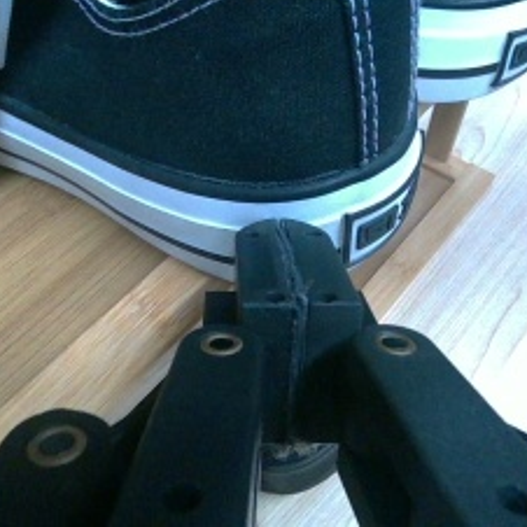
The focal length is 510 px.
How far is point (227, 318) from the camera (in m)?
0.09
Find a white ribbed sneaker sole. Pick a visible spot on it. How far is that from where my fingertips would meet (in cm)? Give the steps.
Where the fingertips would meet: at (274, 281), depth ≈ 11.4 cm
White ribbed sneaker sole: at (483, 43), depth ≈ 14.9 cm
Forward = object depth - fingertip depth = 14.9 - 11.4 = 3.5 cm
Right of the fingertips ≈ 6.5 cm
Down from the fingertips ≈ -6.8 cm
Distance = sqrt(forward^2 + right^2 + down^2) = sqrt(3.5^2 + 6.5^2 + (-6.8)^2) = 10.0 cm
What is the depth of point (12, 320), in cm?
13.5
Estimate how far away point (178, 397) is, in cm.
6.2
